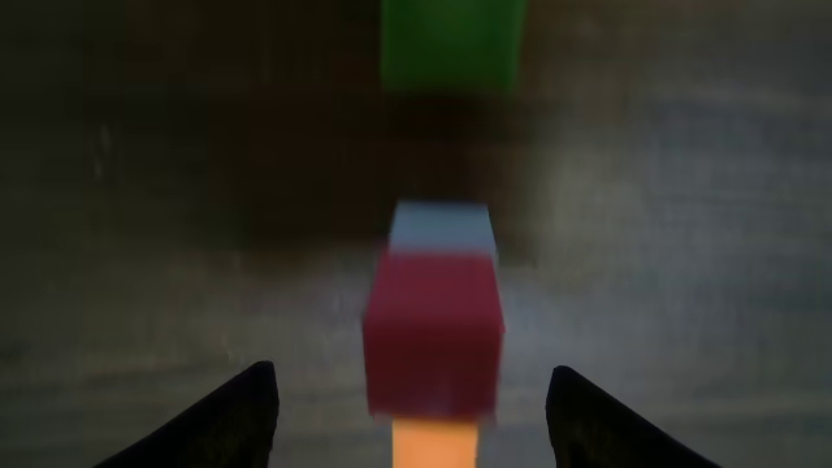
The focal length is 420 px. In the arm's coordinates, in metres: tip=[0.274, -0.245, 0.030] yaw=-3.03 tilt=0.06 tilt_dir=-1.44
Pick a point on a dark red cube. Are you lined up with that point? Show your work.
Dark red cube: at (432, 341)
Spot straight below the gripper: (407, 390)
Offset right in the picture ≈ 0.006 m
Offset up in the picture ≈ 0.024 m
Picture right, in the arm's axes = (cos(yaw), sin(yaw)) = (cos(-3.03), sin(-3.03)) = (-0.994, -0.111)
Picture up, in the arm's axes = (-sin(yaw), cos(yaw)) = (0.111, -0.994)
Move = offset right × picture right + offset up × picture up = 0.006 × (-0.994, -0.111) + 0.024 × (0.111, -0.994) = (-0.003, -0.025) m
Target = tip + move = (0.274, -0.245) + (-0.003, -0.025) = (0.271, -0.270) m
Distance to move = √((-0.003)² + (-0.025)²) = 0.025 m
Lined up (within 0.02 m)? 0.025 ≥ 0.02, so no
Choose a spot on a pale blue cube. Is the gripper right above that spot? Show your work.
Pale blue cube: at (442, 230)
Spot straight below the gripper: (407, 390)
Offset right in the picture ≈ 0.008 m
Offset up in the picture ≈ 0.030 m
Picture right, in the arm's axes = (cos(yaw), sin(yaw)) = (cos(-3.03), sin(-3.03)) = (-0.994, -0.111)
Picture up, in the arm's axes = (-sin(yaw), cos(yaw)) = (0.111, -0.994)
Move = offset right × picture right + offset up × picture up = 0.008 × (-0.994, -0.111) + 0.030 × (0.111, -0.994) = (-0.005, -0.031) m
Target = tip + move = (0.274, -0.245) + (-0.005, -0.031) = (0.269, -0.276) m
Distance to move = √((-0.005)² + (-0.031)²) = 0.031 m
Lined up (within 0.02 m)? 0.031 ≥ 0.02, so no
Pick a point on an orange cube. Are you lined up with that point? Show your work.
Orange cube: at (436, 446)
Spot straight below the gripper: (407, 390)
Offset right in the picture ≈ 0.007 m
Offset up in the picture ≈ -0.034 m
Picture right, in the arm's axes = (cos(yaw), sin(yaw)) = (cos(-3.03), sin(-3.03)) = (-0.994, -0.111)
Picture up, in the arm's axes = (-sin(yaw), cos(yaw)) = (0.111, -0.994)
Move = offset right × picture right + offset up × picture up = 0.007 × (-0.994, -0.111) + (-0.034) × (0.111, -0.994) = (-0.011, 0.033) m
Target = tip + move = (0.274, -0.245) + (-0.011, 0.033) = (0.263, -0.212) m
Distance to move = √((-0.011)² + 0.033²) = 0.035 m
Lined up (within 0.02 m)? 0.035 ≥ 0.02, so no
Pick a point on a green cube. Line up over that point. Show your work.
Green cube: at (451, 46)
Spot straight below the gripper: (407, 390)
Offset right in the picture ≈ 0.009 m
Offset up in the picture ≈ 0.072 m
Picture right, in the arm's axes = (cos(yaw), sin(yaw)) = (cos(-3.03), sin(-3.03)) = (-0.994, -0.111)
Picture up, in the arm's axes = (-sin(yaw), cos(yaw)) = (0.111, -0.994)
Move = offset right × picture right + offset up × picture up = 0.009 × (-0.994, -0.111) + 0.072 × (0.111, -0.994) = (-0.001, -0.073) m
Target = tip + move = (0.274, -0.245) + (-0.001, -0.073) = (0.273, -0.318) m
Distance to move = √((-0.001)² + (-0.073)²) = 0.073 m
Already lined up (within 0.02 m)? 0.073 ≥ 0.02, so no
